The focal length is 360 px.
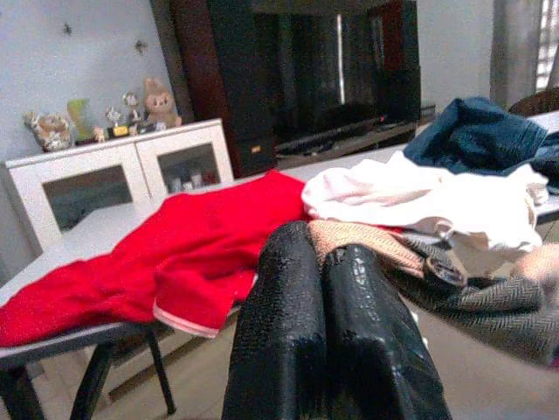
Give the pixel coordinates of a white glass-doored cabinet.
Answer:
(113, 175)

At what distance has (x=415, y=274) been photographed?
9.2 cm

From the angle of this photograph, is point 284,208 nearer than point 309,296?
No

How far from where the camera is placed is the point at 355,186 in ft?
1.753

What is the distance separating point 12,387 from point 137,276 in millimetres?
195

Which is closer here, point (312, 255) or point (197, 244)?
point (312, 255)

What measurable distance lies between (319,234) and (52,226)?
1.198 meters

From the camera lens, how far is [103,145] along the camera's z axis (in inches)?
44.65

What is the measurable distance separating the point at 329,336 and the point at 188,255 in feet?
1.317

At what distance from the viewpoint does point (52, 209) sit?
41.81 inches

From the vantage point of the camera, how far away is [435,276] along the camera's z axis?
0.091m

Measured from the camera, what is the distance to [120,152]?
116.8 centimetres

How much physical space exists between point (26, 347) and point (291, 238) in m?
0.437

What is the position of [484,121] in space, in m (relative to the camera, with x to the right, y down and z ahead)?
(0.396, -0.175, 0.678)

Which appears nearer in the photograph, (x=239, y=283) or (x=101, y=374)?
(x=239, y=283)

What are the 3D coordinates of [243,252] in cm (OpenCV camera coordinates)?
(-4.8, 5.2, 44.4)

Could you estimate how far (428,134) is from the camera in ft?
2.373

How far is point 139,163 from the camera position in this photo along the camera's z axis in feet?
3.971
